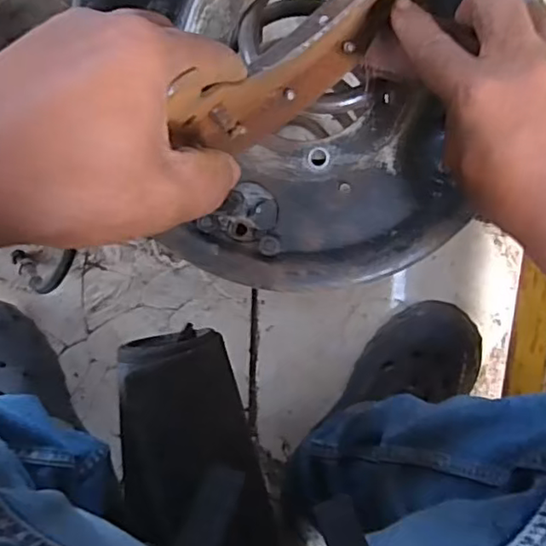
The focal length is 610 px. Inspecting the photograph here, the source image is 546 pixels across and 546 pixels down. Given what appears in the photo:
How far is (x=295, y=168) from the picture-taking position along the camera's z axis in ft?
1.229

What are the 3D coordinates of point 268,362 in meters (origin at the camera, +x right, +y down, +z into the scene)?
(-0.006, 0.097, 0.658)

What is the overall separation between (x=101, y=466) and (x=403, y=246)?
0.331 metres

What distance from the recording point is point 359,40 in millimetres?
346

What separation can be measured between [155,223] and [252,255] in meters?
0.171

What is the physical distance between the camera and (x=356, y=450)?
54.4 centimetres

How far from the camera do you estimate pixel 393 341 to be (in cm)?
62.6

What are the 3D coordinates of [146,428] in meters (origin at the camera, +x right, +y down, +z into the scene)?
(-0.096, 0.117, 0.454)

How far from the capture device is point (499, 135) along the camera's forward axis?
0.280 m

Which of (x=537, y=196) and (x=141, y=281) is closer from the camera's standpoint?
(x=537, y=196)

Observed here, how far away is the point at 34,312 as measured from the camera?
0.620 m

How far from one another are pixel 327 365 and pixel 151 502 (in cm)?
27.0

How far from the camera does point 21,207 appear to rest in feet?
0.573

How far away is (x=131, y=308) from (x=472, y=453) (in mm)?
362

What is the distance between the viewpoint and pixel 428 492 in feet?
1.535

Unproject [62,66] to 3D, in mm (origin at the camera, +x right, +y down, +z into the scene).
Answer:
(-65, -63, 184)

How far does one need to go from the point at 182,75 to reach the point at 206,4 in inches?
6.33

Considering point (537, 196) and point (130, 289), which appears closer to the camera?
point (537, 196)

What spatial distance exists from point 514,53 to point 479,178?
0.191 feet

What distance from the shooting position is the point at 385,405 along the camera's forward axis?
0.565 m
